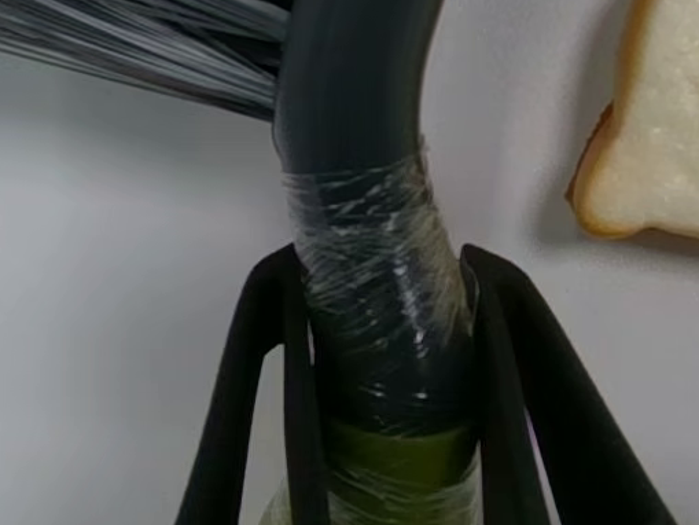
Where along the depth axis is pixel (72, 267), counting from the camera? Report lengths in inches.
6.4 inches
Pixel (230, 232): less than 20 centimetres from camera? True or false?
True
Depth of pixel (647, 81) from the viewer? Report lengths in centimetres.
10.9 centimetres
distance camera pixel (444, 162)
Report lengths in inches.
5.4 inches
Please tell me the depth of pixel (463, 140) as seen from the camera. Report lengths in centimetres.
13.6 centimetres
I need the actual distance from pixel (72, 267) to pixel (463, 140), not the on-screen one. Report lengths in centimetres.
7.6 centimetres
